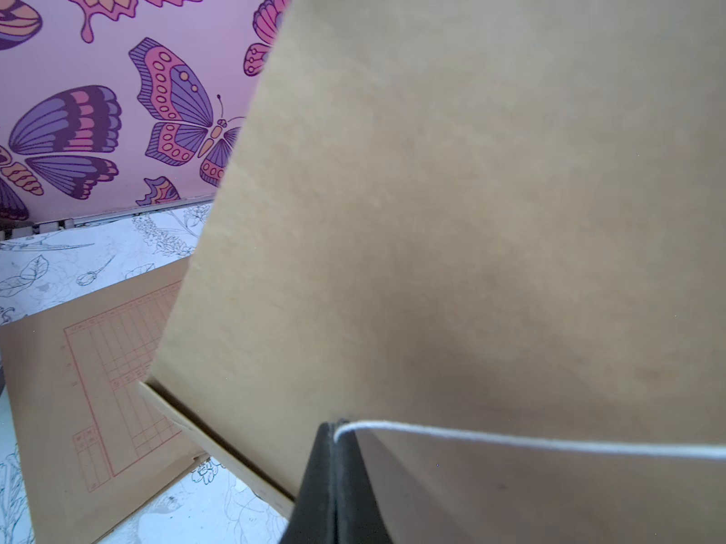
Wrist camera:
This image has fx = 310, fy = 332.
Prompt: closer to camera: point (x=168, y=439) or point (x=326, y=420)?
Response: point (x=326, y=420)

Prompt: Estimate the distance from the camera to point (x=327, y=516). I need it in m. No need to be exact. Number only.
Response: 0.06

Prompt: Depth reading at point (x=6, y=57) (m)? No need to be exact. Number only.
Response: 0.31

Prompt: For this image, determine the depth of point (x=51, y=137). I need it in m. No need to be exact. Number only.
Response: 0.38

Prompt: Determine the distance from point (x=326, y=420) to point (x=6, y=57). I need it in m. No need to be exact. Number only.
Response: 0.54

